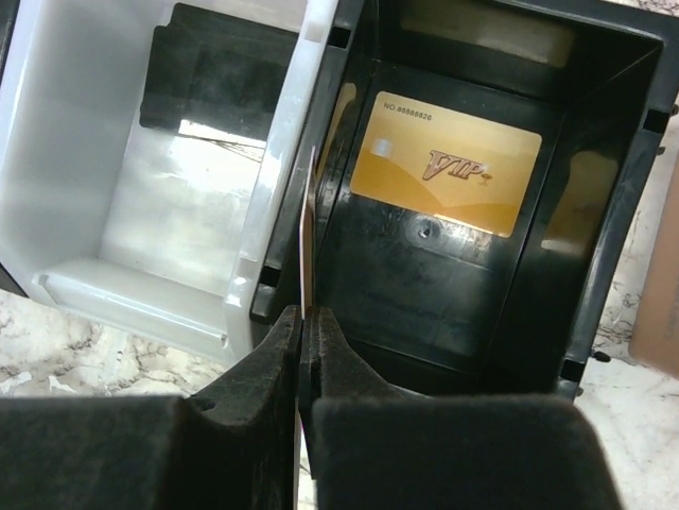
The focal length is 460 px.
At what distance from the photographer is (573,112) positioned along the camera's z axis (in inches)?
8.64

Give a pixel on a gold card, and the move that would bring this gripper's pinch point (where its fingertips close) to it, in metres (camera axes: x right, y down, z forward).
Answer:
(446,163), offset (0.065, -0.066, 0.088)

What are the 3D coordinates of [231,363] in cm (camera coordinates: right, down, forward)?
(-5.0, 5.0, 21.2)

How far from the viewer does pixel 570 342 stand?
0.16 m

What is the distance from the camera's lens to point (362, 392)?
79mm

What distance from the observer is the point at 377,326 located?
0.24 meters

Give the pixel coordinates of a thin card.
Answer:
[307, 235]

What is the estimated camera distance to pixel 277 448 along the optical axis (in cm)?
6.8

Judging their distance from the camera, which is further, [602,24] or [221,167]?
[221,167]

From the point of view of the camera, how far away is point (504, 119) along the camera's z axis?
0.23 metres

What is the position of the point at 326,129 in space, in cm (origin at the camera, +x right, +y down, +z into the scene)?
(-0.5, -4.5, 16.6)

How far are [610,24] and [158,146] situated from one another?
215mm

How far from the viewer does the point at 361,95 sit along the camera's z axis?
217 mm

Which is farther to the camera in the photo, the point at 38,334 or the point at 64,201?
the point at 38,334

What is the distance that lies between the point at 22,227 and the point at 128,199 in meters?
0.07

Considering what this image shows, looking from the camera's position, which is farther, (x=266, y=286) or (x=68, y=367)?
(x=68, y=367)

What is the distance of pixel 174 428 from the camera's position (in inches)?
1.30

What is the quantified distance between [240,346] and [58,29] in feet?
0.49

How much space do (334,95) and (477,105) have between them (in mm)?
102
